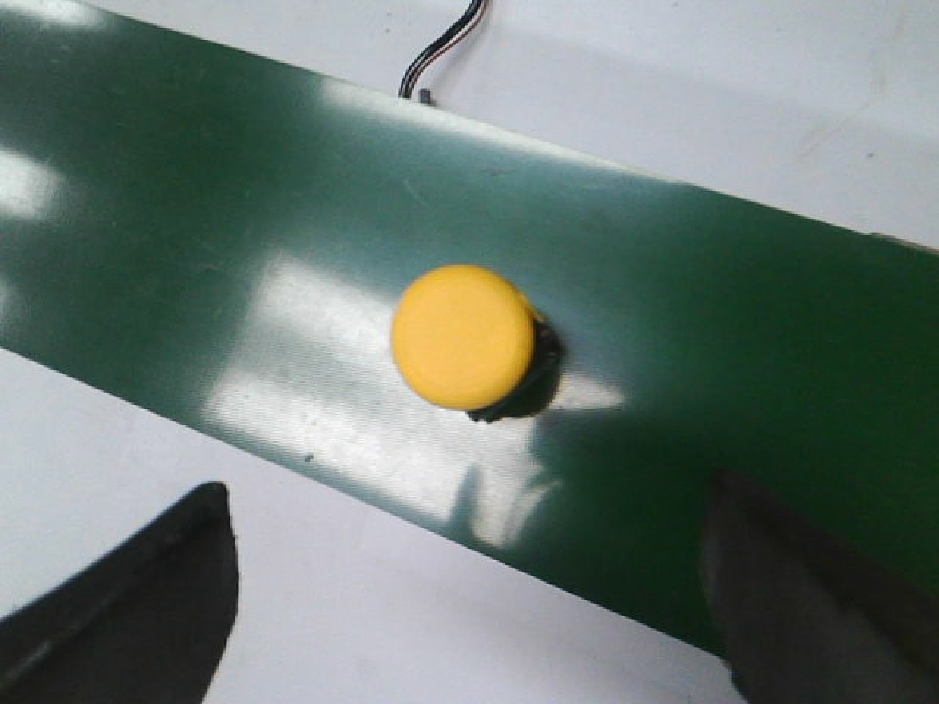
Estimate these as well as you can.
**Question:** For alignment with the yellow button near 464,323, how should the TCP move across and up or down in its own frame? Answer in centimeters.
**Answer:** left: 0.3 cm, then up: 2.7 cm

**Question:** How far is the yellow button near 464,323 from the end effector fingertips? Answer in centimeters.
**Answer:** around 3.7 cm

